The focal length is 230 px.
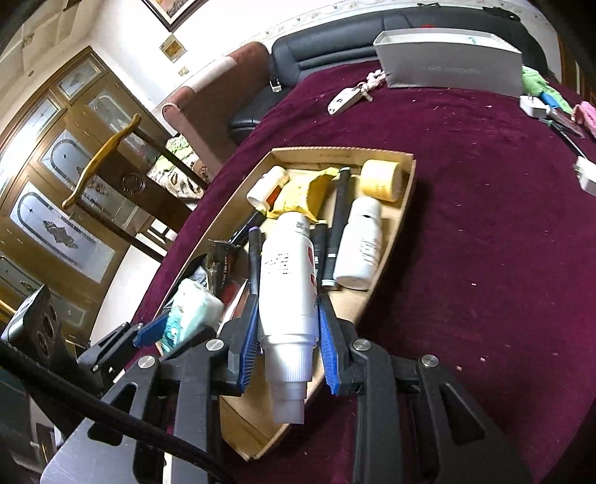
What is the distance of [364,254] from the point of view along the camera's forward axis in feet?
0.550

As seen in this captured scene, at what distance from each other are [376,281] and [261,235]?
149 mm

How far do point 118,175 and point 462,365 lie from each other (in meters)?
0.978

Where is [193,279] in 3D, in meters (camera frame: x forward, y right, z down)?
(0.234, -0.101, 0.037)

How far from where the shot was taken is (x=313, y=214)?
0.231m

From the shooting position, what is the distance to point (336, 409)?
143mm

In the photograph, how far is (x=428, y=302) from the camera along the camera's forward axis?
0.508 feet

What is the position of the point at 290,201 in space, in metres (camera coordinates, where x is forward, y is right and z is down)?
(0.238, 0.004, -0.046)

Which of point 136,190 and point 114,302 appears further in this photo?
point 114,302

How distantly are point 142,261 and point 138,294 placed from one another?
16.85 inches

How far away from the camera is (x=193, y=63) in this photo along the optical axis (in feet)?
5.247

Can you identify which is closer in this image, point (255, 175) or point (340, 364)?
point (340, 364)

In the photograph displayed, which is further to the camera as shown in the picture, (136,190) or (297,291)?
(136,190)

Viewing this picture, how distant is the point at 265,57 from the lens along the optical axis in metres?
1.304

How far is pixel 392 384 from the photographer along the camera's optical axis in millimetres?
55

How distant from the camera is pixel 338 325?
9.0cm

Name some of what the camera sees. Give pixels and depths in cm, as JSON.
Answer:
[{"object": "smooth white plastic bottle", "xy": [287, 283], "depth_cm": 10.8}]

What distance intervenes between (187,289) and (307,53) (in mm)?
1550
